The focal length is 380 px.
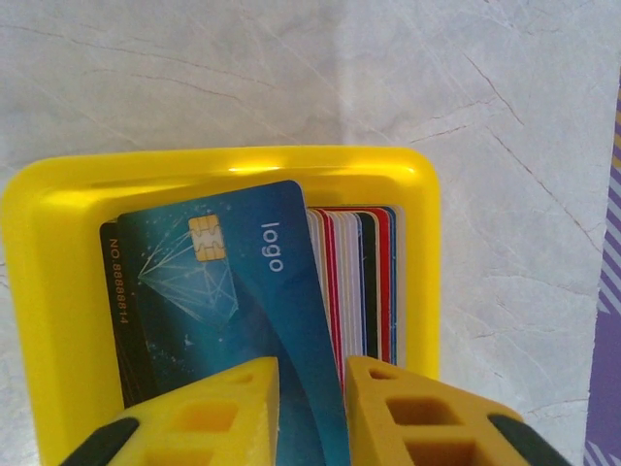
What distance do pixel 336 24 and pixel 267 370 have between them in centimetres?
10.6

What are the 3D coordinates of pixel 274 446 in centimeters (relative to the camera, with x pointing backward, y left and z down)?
(-8.1, 0.7, 4.5)

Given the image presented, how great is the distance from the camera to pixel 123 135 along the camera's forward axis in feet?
0.36

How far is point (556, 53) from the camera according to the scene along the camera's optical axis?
14.9 cm

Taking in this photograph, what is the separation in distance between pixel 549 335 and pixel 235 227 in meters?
0.16

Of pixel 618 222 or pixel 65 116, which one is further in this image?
pixel 618 222

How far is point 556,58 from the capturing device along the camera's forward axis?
15.0cm

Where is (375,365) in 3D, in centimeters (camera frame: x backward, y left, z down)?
(-8.4, -1.5, 2.9)

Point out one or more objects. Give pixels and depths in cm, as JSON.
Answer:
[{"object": "tray", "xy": [58, 292], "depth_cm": 10.5}, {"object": "blue card", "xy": [234, 292], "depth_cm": 9.1}]

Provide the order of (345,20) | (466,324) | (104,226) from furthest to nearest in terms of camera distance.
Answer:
(466,324)
(345,20)
(104,226)

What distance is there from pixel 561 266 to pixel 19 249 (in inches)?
7.90

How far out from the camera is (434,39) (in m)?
0.13

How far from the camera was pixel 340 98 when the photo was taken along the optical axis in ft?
0.41

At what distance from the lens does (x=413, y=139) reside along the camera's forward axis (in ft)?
0.45

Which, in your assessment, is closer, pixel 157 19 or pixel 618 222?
pixel 157 19

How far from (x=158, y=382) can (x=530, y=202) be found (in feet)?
0.50

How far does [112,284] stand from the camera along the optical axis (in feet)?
0.33

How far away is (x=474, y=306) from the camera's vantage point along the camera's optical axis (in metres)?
0.15
